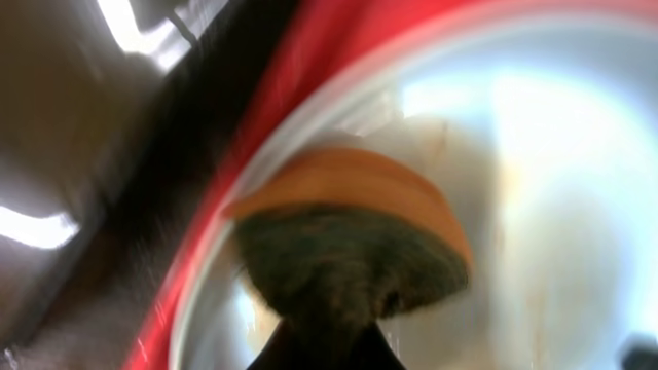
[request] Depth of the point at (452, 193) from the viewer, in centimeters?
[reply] Approximately 9.8 centimeters
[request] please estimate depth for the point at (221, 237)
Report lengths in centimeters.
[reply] Approximately 8.4 centimeters
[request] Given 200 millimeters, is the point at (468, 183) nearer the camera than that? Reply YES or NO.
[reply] YES
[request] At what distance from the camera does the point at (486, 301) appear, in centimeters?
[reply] Approximately 11.4 centimeters
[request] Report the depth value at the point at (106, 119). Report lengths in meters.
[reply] Approximately 0.073 meters
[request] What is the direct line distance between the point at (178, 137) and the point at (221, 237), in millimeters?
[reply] Approximately 27 millimeters
